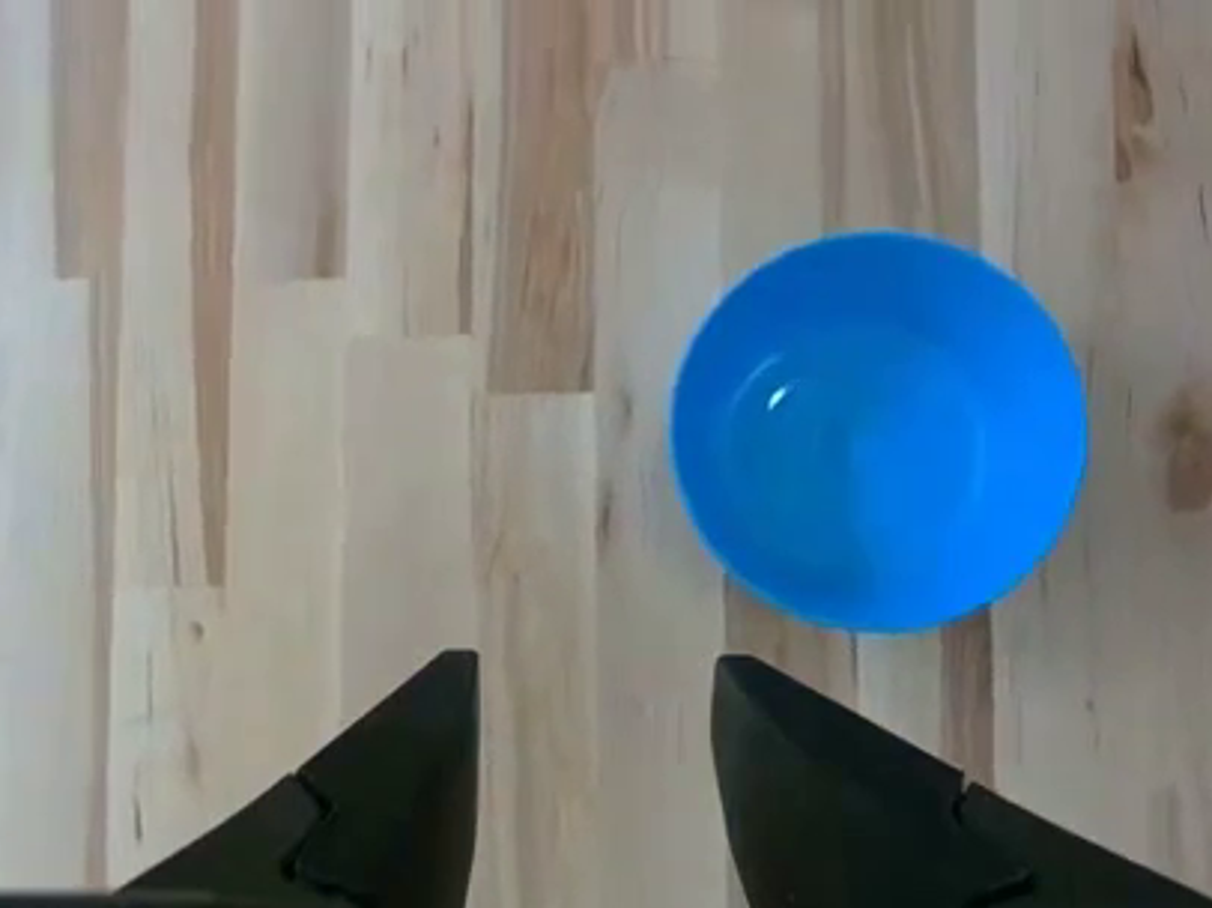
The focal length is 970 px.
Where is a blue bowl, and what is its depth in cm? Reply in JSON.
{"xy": [876, 437], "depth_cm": 32.6}
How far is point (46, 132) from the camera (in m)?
0.370
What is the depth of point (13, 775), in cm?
35.7
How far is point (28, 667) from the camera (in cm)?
35.9
